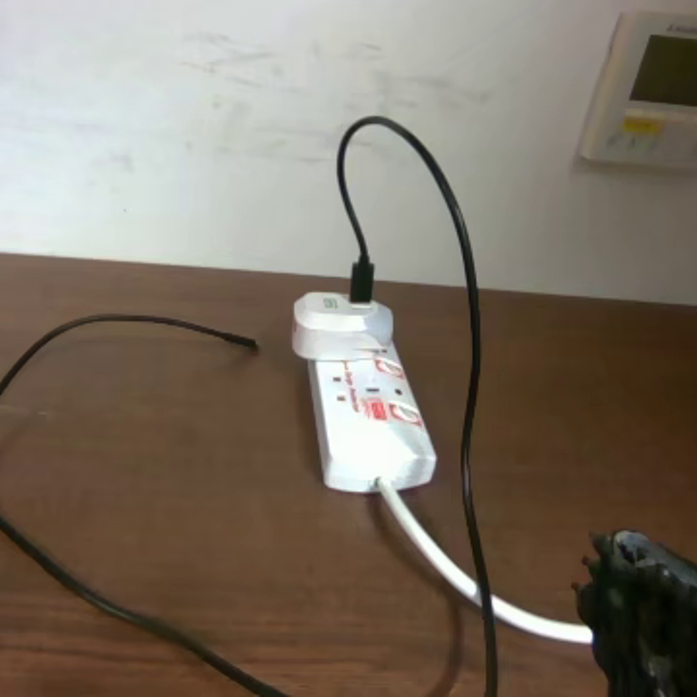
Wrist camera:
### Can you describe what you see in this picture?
A white power strip with a white plug-in adapter lies on a brown surface, with a black cable plugged into the adapter, another stretch of black cable to the left, and part of a wall-mounted panel with a screen at the upper right.

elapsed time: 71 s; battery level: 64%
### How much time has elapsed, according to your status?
71 seconds have elapsed.

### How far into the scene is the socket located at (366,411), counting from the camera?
15.2 inches

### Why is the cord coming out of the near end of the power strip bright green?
The cord coming out of the near end of the power strip is white, not green.

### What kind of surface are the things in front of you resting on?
They are resting on a brown, wood-look surface against a pale wall.

